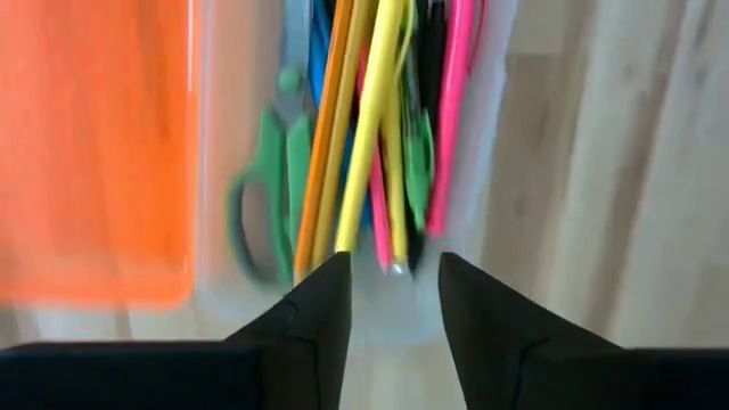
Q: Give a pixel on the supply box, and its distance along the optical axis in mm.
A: column 376, row 148, 182mm
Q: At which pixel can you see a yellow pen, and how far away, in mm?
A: column 367, row 122, 175mm
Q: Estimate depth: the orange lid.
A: 194mm
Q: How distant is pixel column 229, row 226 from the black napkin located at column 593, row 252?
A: Not in view
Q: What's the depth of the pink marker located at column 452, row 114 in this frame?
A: 181mm
